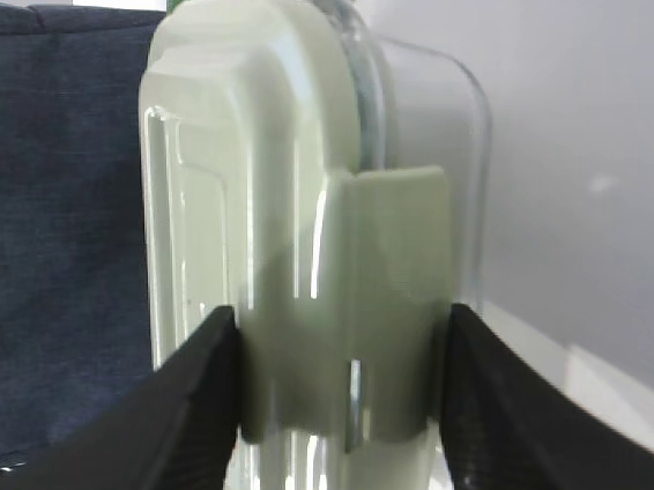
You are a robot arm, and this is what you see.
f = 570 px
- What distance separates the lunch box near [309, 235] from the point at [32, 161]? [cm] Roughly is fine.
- ~21 cm
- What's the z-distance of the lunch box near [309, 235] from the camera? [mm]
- ~89 mm
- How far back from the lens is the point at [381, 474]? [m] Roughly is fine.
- ~0.10 m
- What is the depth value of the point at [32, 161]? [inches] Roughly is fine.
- ~10 in
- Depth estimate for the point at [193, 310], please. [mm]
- ~143 mm
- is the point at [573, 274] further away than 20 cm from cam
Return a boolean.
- false
